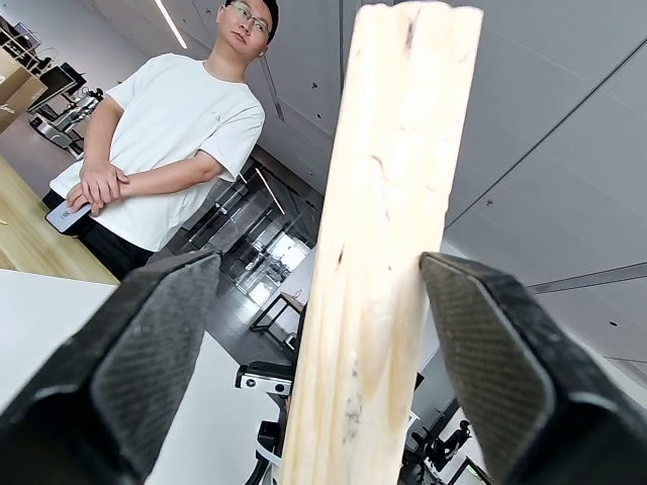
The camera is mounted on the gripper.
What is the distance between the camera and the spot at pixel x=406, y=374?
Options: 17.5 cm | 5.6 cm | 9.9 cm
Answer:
9.9 cm
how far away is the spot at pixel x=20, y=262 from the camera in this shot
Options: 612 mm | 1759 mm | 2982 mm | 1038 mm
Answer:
612 mm
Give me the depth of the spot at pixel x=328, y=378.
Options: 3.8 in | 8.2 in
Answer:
3.8 in
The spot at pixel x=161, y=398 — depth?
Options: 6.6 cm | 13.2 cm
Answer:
6.6 cm
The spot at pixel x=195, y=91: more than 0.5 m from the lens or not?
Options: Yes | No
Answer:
Yes
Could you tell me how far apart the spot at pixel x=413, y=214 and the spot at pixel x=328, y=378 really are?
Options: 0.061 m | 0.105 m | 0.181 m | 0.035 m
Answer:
0.061 m
